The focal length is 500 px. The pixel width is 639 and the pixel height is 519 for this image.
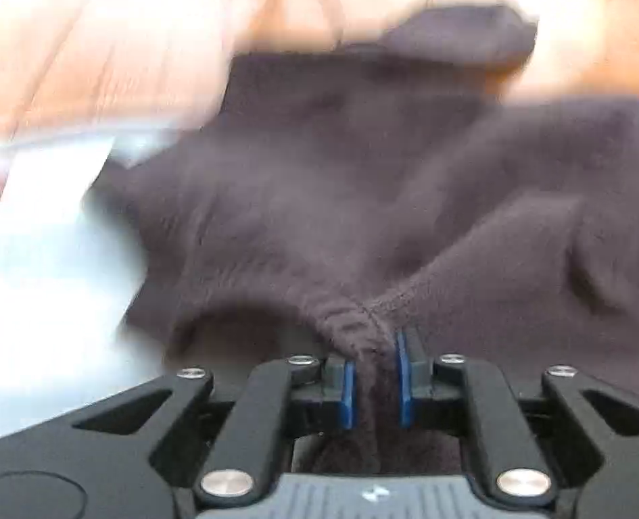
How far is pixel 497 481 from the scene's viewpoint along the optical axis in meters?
0.06

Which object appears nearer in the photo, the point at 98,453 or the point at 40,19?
the point at 98,453

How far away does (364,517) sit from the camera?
0.195ft

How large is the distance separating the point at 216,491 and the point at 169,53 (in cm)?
54.8

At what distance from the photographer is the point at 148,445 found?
0.242 feet

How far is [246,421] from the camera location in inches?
3.12

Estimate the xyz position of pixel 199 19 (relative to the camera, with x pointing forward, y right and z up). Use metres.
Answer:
(0.576, -0.159, 0.300)

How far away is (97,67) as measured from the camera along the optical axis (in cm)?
49.5

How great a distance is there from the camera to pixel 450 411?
95 millimetres

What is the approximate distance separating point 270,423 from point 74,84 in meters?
0.51

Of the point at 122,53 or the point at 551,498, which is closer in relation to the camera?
the point at 551,498

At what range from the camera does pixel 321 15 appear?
61.1 cm

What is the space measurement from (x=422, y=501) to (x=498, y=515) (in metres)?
0.01

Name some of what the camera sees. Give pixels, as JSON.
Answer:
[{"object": "sweater", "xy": [435, 208]}]

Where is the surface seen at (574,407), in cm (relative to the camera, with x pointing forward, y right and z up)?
(7.8, 4.4, -2.7)

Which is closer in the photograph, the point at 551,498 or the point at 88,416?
the point at 551,498

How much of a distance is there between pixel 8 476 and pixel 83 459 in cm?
1.3

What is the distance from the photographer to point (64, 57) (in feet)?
1.65
